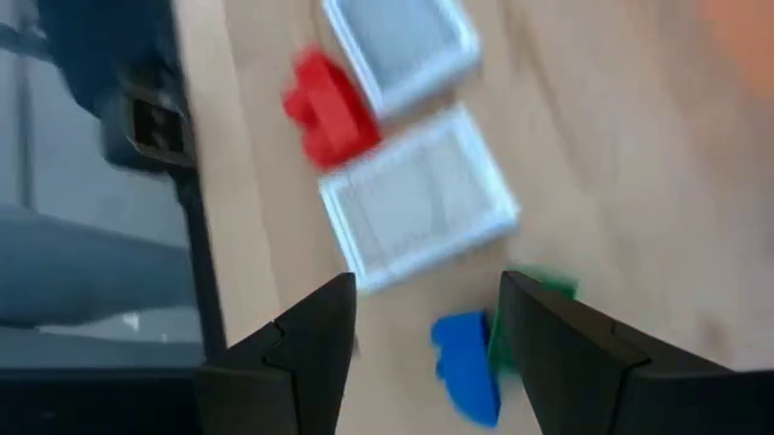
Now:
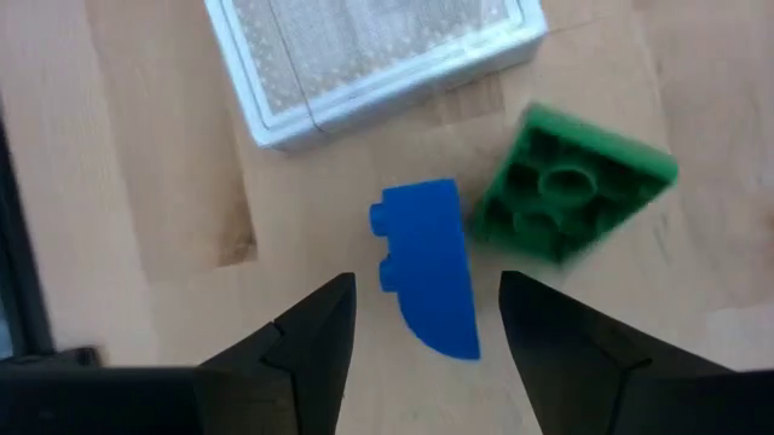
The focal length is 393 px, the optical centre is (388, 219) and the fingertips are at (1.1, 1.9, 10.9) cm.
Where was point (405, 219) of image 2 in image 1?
[452, 336]
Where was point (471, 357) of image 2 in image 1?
[492, 421]
